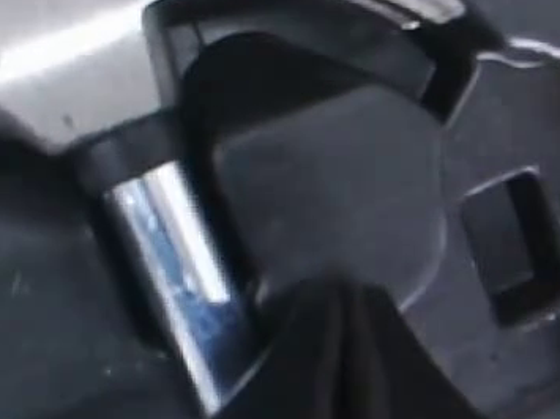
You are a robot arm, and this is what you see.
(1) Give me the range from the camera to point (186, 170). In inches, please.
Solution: Point (186, 170) appears at a camera distance of 4.8 in.
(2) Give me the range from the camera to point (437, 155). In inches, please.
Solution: Point (437, 155) appears at a camera distance of 5.2 in.
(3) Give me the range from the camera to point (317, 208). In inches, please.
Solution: Point (317, 208) appears at a camera distance of 5.0 in.
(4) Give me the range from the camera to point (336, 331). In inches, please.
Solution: Point (336, 331) appears at a camera distance of 4.0 in.
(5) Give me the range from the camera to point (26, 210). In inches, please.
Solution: Point (26, 210) appears at a camera distance of 4.5 in.
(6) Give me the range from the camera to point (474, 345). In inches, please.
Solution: Point (474, 345) appears at a camera distance of 5.7 in.
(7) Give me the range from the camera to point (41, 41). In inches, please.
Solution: The estimated depth of point (41, 41) from the camera is 4.3 in.
